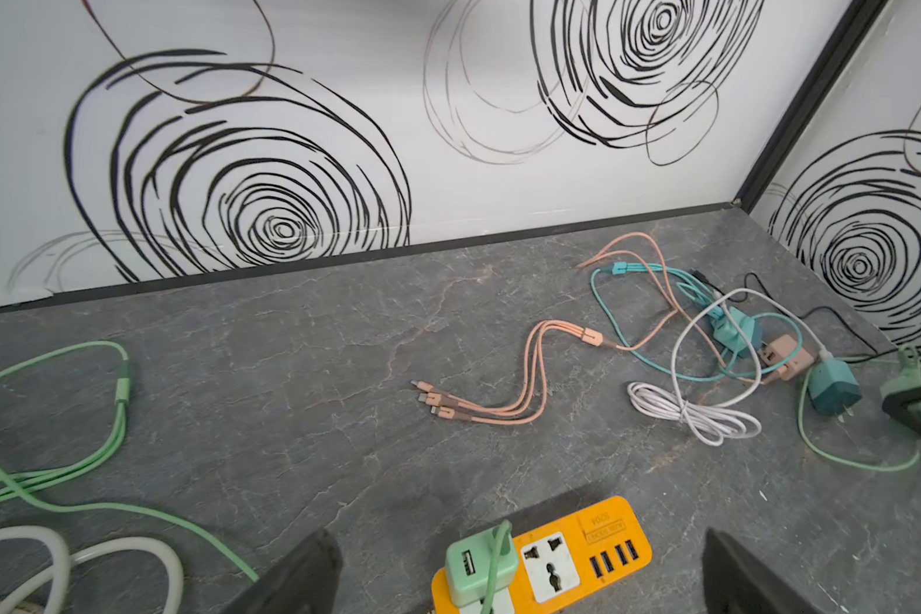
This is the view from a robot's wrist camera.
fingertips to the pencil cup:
pencil cup not found
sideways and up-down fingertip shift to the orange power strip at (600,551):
right 62 mm, down 182 mm
